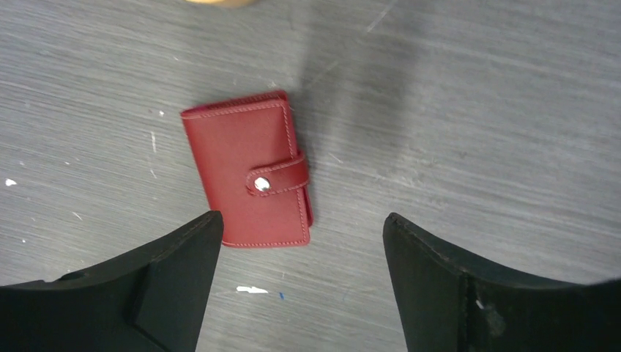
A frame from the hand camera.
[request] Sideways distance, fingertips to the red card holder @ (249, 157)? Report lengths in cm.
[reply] left: 3.5 centimeters
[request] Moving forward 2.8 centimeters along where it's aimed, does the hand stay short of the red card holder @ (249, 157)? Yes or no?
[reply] yes
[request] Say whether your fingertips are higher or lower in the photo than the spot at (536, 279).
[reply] higher
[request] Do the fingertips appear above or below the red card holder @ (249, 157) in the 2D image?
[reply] below
